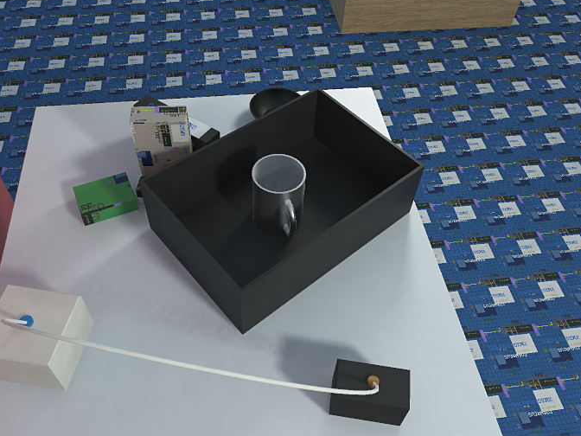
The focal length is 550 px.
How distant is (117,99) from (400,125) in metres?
1.217

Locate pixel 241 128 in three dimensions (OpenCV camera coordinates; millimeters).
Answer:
(-84, -153, 937)

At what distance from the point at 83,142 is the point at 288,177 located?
426 millimetres

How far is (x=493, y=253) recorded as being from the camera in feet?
6.297

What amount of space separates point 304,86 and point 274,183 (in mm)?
1587

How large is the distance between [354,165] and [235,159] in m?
0.229

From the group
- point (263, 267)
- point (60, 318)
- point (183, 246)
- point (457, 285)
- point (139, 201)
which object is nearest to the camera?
point (60, 318)

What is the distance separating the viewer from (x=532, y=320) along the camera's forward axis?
1.762 m

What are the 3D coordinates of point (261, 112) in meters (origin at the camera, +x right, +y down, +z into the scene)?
(-0.060, -0.218, 1.134)

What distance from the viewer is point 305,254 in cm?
80.0

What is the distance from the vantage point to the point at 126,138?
3.541ft

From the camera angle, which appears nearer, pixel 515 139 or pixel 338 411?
pixel 338 411

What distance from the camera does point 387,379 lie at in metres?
0.724

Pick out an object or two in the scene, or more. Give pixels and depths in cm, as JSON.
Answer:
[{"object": "box", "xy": [160, 136], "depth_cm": 91.2}, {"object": "mug", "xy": [277, 204], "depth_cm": 87.7}]

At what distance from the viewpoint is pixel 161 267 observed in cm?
89.7

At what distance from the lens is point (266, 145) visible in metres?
1.016

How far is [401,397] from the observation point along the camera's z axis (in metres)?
0.710
